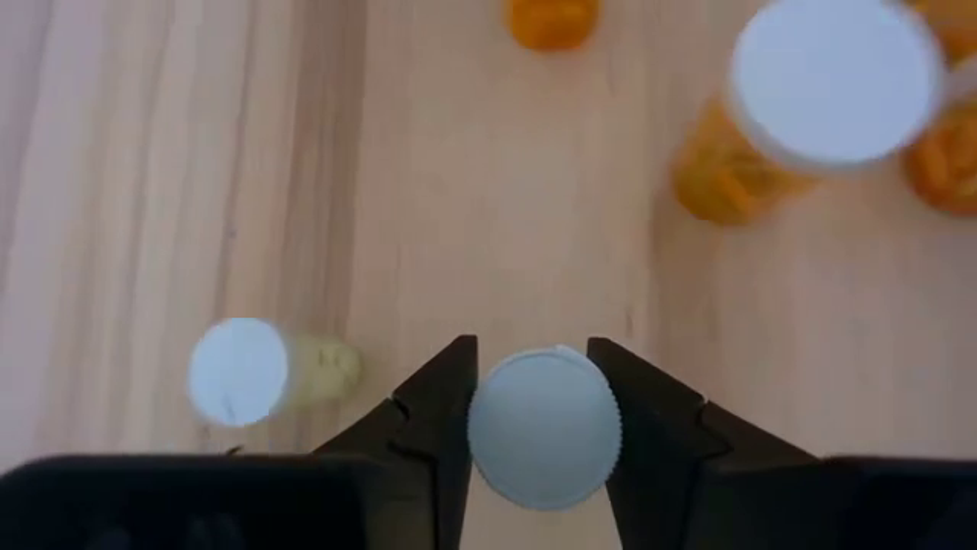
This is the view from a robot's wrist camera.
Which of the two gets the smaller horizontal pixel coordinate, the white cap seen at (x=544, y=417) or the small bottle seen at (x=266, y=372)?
the small bottle
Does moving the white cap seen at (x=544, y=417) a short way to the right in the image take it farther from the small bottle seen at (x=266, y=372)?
yes
